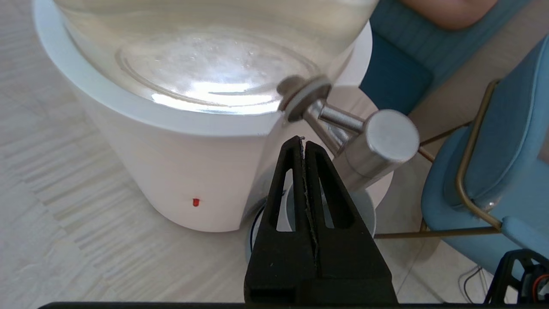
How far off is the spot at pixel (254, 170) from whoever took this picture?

7.6 inches

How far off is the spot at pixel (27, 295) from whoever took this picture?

11.5 inches

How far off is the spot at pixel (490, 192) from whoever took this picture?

23.9 inches

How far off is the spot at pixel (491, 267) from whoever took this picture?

30.9 inches

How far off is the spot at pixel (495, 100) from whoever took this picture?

30.6 inches

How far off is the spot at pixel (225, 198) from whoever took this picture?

9.2 inches

